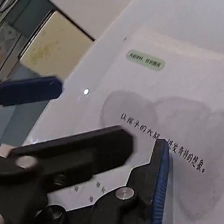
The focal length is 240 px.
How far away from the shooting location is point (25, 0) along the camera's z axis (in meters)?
0.931

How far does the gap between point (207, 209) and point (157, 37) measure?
0.152 metres

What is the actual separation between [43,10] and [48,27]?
11.5cm

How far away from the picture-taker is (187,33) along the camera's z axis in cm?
17.5

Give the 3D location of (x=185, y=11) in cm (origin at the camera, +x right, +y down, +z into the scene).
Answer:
(6.0, -8.7, 18.6)

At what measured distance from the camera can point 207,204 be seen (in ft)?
0.260

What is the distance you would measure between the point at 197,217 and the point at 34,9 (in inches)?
42.72

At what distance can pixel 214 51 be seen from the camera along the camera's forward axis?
0.153 m

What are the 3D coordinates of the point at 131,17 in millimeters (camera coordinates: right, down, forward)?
(17, -96, 233)

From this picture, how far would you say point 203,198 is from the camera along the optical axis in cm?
8.3

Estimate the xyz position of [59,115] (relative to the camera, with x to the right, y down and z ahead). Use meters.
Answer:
(-0.056, 0.005, 0.248)

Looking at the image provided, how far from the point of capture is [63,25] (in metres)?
0.973

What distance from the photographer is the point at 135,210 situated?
7.6 cm

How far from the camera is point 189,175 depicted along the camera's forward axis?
0.096m

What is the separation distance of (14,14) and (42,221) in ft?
3.497

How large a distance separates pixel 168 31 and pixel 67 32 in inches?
34.70

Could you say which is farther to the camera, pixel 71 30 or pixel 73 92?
pixel 71 30

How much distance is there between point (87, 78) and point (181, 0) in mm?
118

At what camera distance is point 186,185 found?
0.308ft
